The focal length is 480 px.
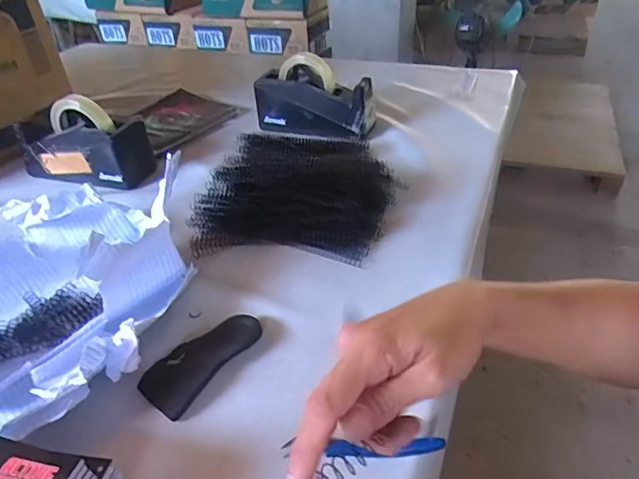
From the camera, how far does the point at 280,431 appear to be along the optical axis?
15.76 inches

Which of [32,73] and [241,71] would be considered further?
[241,71]

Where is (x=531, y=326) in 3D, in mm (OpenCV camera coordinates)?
(131, 53, 296)

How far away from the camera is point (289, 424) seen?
1.331 feet

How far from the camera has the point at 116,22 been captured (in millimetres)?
1933

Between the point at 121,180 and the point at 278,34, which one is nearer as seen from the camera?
the point at 121,180

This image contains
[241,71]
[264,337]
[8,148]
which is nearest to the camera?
[264,337]

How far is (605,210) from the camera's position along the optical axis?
1876 millimetres

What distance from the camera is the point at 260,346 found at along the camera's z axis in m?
0.47

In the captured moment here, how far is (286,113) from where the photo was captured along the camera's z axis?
821mm

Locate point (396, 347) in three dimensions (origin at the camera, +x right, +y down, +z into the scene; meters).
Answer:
(0.037, 0.053, 0.235)

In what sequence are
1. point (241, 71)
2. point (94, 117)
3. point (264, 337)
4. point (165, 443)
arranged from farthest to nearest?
point (241, 71) > point (94, 117) > point (264, 337) > point (165, 443)

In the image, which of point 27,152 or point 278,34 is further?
point 278,34

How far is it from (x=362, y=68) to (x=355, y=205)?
0.60 m

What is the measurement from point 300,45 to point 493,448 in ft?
4.69

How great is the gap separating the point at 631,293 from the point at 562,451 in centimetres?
105.0

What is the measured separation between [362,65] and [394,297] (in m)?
0.71

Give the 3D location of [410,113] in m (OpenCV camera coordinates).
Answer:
(0.170, -0.236, 0.898)

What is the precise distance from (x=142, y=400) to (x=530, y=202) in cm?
183.0

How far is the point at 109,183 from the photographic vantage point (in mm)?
721

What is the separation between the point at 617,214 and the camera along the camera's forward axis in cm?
185.3

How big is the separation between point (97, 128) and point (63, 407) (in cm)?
45.3

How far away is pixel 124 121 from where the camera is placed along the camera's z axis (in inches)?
28.51
